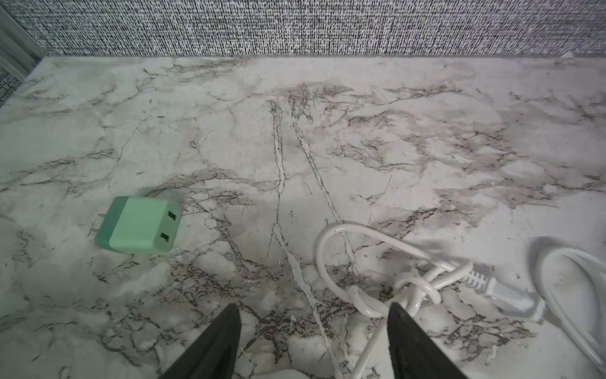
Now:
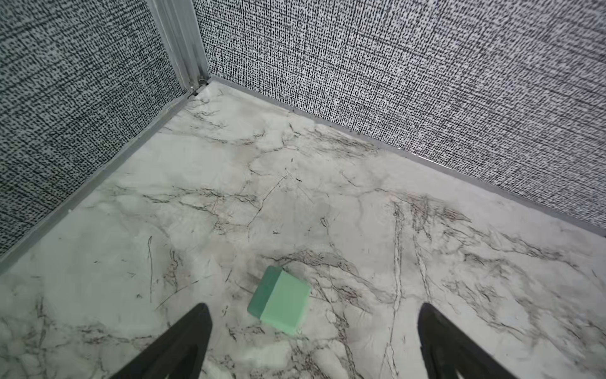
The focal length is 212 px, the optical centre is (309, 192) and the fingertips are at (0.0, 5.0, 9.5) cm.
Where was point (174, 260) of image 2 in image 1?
[23, 239]
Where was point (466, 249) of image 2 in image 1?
[349, 115]
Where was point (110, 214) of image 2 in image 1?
out of view
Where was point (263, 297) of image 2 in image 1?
[109, 227]
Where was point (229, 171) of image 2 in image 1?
[78, 135]
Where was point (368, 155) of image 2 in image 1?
[237, 68]
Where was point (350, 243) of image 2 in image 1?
[225, 153]
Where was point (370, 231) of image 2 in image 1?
[246, 134]
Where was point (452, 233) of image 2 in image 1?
[334, 106]
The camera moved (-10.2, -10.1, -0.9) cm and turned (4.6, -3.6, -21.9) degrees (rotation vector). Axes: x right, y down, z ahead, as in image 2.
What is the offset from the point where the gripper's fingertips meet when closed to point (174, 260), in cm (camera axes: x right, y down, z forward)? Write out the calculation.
Match in image 1: (23, 239)
Lens distortion: small
Without the rotation = (23, 239) rotated by (-4.6, 3.6, 21.9) degrees = (57, 152)
Parallax in x = 57 - 174 = -117 px
Pixels from centre = 57 - 309 = -252 px
Depth = (focal length * move right - pixels from centre * move ahead) / parallax = (212 * (-10.2) - (-252) * (-0.9)) / (-117) = (-2162.4 - 226.8) / (-117) = -2389.2 / (-117) = 20.4 cm
Right of the camera ~ -13.1 cm
Down from the camera ~ 6.1 cm
From the fingertips = (right, down, depth) - fingertips = (-13.1, 6.1, 20.4) - (0.0, 5.0, 9.5) = (-13.1, 1.1, 10.9) cm
Between the fingers? no
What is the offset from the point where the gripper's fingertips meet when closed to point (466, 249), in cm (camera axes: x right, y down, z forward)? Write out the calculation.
Match in image 1: (349, 115)
Lens distortion: small, but non-square pixels can throw off triangulation
Depth by eye ~ 25.2 cm
Right of the camera ~ 18.5 cm
Down from the camera ~ 6.3 cm
From the fingertips = (right, down, depth) - fingertips = (18.5, 6.3, 25.2) - (0.0, 5.0, 9.5) = (18.5, 1.3, 15.7) cm
Between the fingers? no
